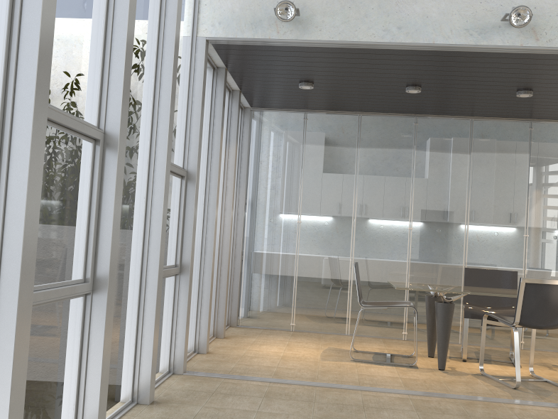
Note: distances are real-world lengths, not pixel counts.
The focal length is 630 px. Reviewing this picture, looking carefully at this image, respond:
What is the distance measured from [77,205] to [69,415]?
1027mm

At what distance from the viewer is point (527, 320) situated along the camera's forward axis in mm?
5288

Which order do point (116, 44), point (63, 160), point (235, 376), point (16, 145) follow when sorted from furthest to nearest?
1. point (235, 376)
2. point (116, 44)
3. point (63, 160)
4. point (16, 145)

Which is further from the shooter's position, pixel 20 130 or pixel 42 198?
pixel 42 198

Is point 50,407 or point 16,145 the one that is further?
point 50,407

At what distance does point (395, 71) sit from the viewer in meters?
5.74

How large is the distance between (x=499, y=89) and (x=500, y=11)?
140 cm

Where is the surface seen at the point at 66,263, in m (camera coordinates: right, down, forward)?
(-0.99, 0.25, 2.92)

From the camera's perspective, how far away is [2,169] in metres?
2.27

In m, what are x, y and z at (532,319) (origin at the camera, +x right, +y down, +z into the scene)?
(2.11, 0.92, 5.29)

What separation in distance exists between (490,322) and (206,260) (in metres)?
2.67

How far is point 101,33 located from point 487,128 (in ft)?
18.2

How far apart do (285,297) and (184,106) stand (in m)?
3.38

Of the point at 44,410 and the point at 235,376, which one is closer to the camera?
the point at 44,410

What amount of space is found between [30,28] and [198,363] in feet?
12.2

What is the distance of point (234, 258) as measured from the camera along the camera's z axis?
25.3 feet

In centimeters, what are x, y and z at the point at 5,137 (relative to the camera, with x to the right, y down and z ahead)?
(-100, -26, 228)

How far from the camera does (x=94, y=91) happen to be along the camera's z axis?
10.3ft

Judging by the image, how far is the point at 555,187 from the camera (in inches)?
293

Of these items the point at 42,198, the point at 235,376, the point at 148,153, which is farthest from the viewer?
the point at 235,376

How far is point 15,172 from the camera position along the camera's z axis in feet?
7.48

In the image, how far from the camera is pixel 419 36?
16.1 feet

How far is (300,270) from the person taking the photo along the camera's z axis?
7.63m
